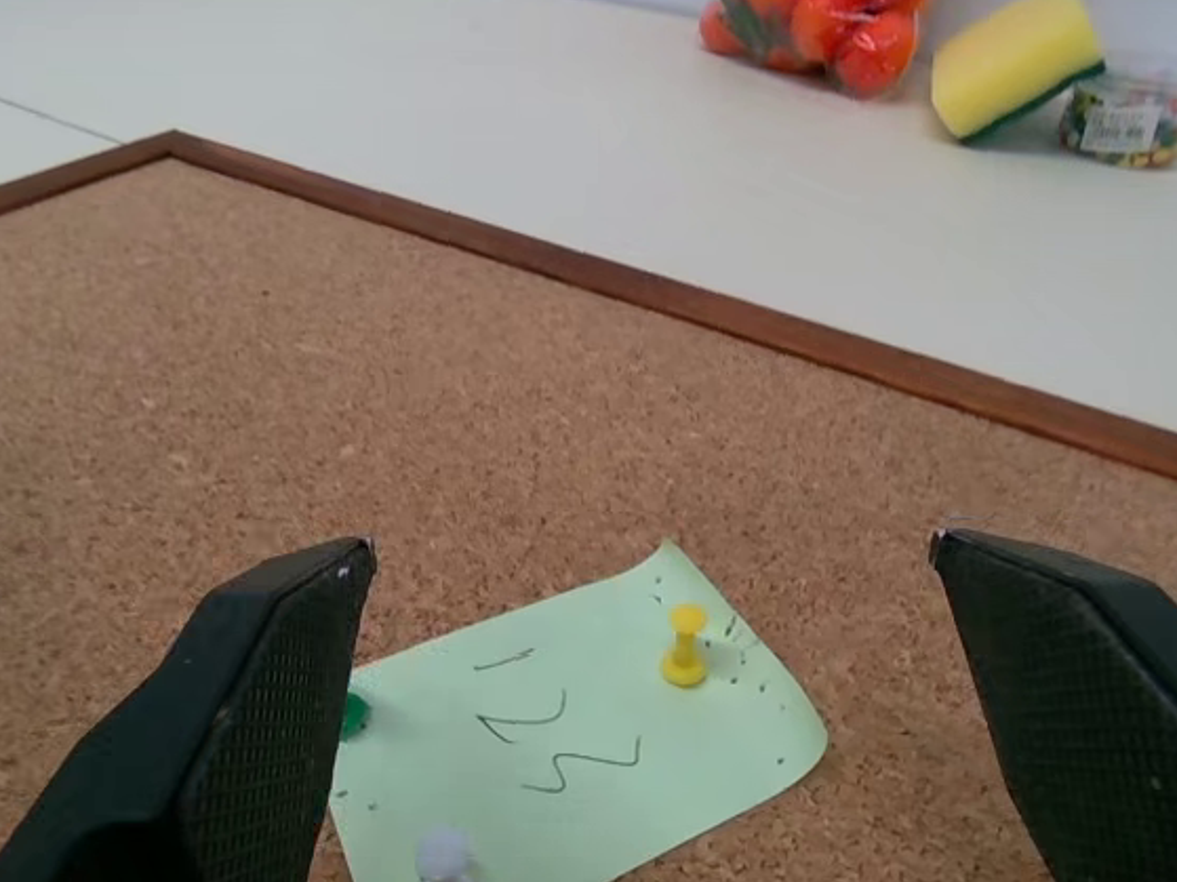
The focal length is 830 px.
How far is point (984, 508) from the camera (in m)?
0.18
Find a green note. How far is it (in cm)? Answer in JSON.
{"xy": [573, 765], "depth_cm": 12.9}
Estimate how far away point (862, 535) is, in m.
0.17
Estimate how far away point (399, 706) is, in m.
0.14
